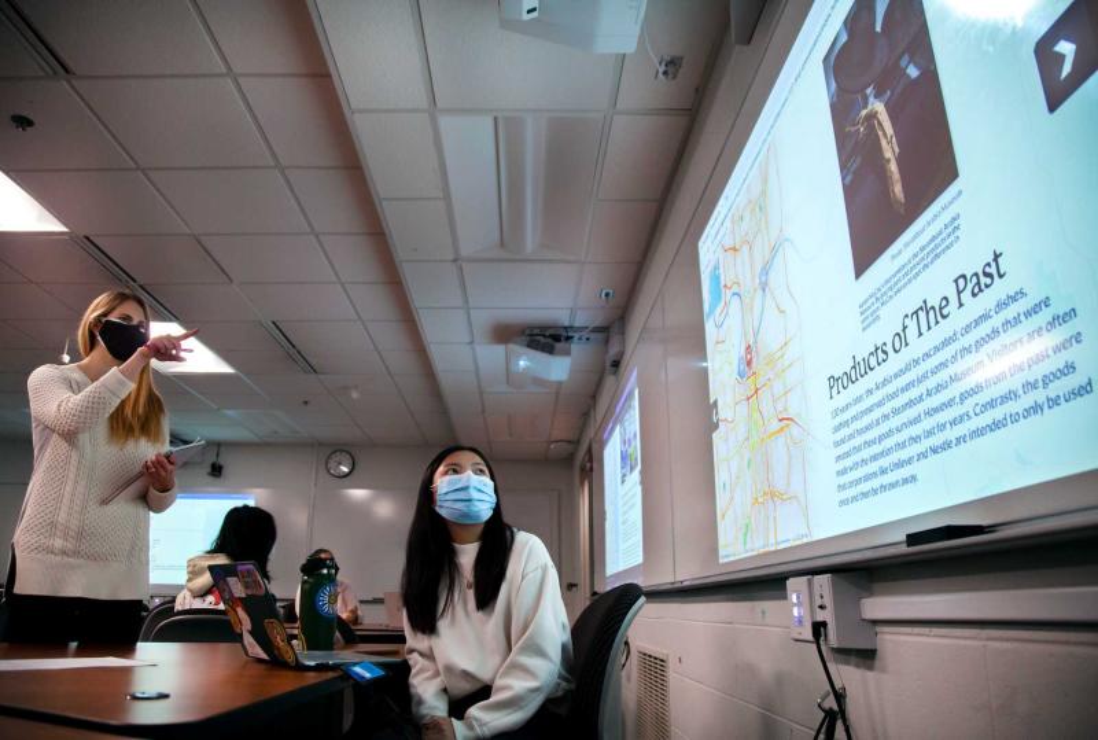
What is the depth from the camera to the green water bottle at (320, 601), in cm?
127.0
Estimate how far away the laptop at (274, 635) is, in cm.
106.1
